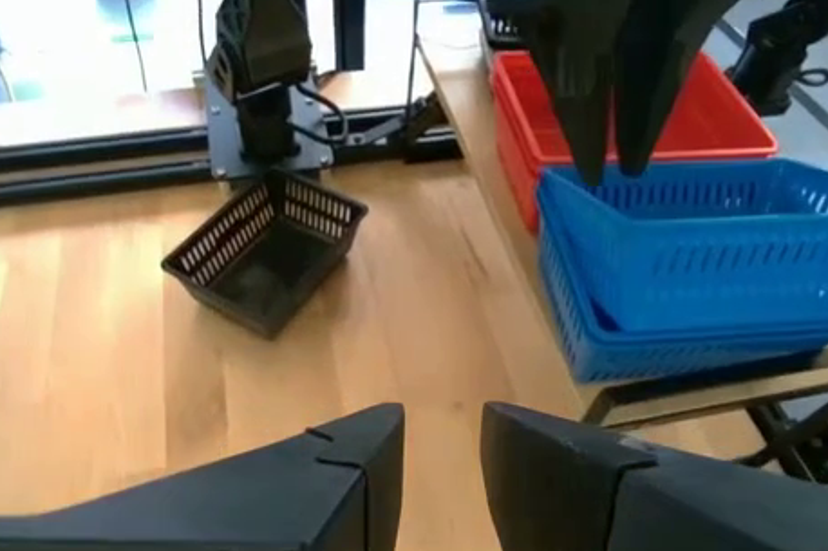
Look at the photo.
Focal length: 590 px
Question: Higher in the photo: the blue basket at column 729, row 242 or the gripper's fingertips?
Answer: The blue basket at column 729, row 242 is higher in the photo.

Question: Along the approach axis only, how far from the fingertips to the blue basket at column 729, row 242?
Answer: That'd be 6.4 in.

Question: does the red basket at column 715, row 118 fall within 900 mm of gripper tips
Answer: Yes.

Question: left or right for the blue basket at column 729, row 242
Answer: I'm going with right.

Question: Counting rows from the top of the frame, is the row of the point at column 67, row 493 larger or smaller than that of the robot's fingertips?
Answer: The row number is larger for the point at column 67, row 493.

